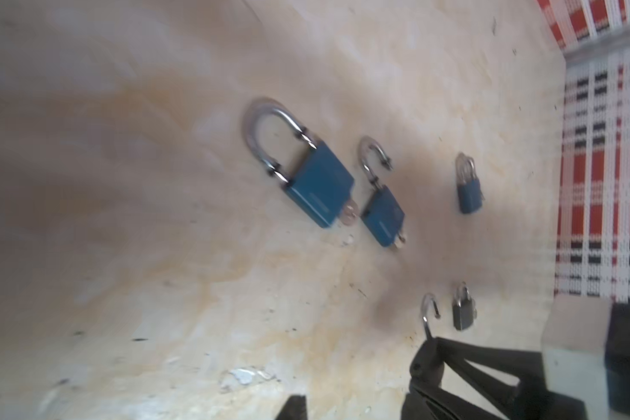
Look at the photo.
Q: If you stuck a marker halfway between the blue padlock at (320,185) and the dark grey padlock at (465,314), which side of the marker would the dark grey padlock at (465,314) be on, right or left?
A: right
Q: Which has fewer pixel columns between it and the image's right edge: the dark grey padlock at (465,314) or the blue padlock at (320,185)?
A: the dark grey padlock
Q: Using a heat-style depth colormap where near is light and far is dark, would the silver shackle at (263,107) or the dark grey padlock at (465,314) be the darker patch? Answer the dark grey padlock at (465,314) or the silver shackle.
A: the dark grey padlock
Q: Adding atmospheric haze in post, where far objects fade toward gray, which of the silver shackle or the dark grey padlock at (465,314) would fade more toward gray?
A: the dark grey padlock
